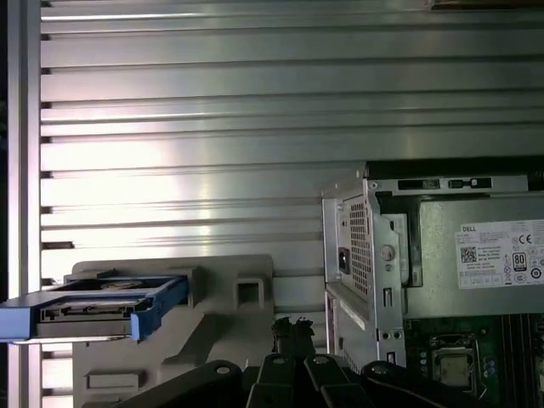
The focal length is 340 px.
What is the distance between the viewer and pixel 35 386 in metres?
0.36

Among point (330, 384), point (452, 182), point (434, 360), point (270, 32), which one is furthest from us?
point (270, 32)

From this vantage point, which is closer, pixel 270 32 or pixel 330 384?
pixel 330 384

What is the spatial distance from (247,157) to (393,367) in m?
0.30

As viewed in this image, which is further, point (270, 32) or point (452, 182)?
point (270, 32)

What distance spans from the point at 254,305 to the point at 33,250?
25.2 cm

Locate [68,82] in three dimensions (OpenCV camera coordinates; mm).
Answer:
(-232, -143, 378)

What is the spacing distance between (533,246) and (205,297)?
0.957ft

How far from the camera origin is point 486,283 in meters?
0.22

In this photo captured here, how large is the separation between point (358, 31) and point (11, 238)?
456mm

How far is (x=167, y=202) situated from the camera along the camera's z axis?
37.4 centimetres

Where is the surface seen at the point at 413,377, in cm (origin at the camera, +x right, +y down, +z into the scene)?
(4.4, 5.3, 10.4)

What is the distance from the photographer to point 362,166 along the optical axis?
21.0cm

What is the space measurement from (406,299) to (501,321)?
0.710 feet

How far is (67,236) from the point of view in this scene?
0.37 meters

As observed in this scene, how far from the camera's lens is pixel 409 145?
0.38 m

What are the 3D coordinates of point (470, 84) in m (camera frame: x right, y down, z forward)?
(0.231, -0.143, 0.386)

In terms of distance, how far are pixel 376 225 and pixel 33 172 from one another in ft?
1.23

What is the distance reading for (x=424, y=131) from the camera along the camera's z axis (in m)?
0.38

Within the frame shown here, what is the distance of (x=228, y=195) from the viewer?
1.230 feet

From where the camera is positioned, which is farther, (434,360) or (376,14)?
(376,14)

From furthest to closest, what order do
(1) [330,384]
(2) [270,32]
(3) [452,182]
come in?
(2) [270,32] > (3) [452,182] > (1) [330,384]

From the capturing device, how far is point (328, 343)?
14.02 inches
